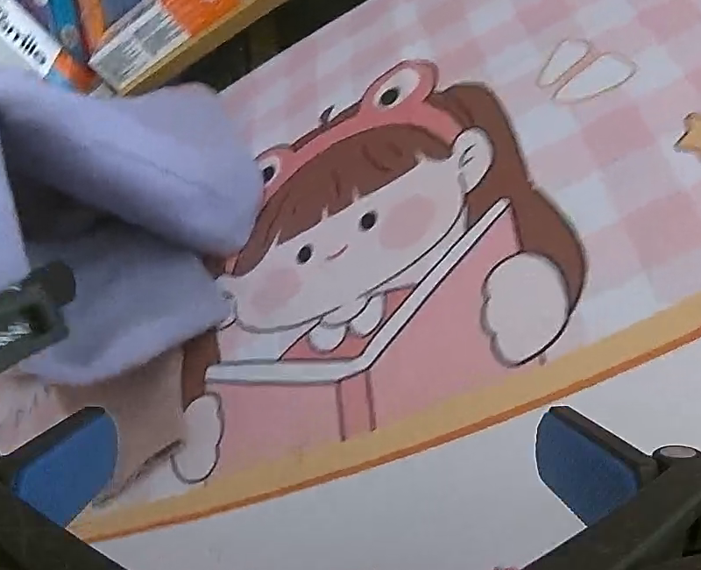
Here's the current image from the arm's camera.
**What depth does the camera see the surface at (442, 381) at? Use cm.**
About 23.1 cm from the camera.

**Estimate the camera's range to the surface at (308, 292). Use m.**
Around 0.300 m.

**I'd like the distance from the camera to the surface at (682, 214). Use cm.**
Somewhere near 20.6 cm.

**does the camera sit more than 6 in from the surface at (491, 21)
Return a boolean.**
true

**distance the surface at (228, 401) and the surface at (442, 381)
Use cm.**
Around 10.8 cm.

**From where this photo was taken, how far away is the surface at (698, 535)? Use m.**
0.077 m, roughly.

